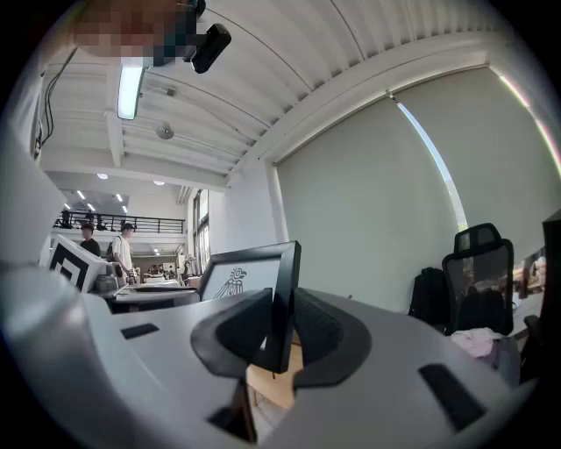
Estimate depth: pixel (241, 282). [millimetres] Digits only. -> 128
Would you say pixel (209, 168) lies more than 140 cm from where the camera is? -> yes
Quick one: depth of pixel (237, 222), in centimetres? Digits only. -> 241.5
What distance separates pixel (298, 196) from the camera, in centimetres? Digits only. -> 173.1
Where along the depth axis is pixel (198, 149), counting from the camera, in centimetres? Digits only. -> 184.8
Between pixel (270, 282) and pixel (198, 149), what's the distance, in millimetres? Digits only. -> 2583
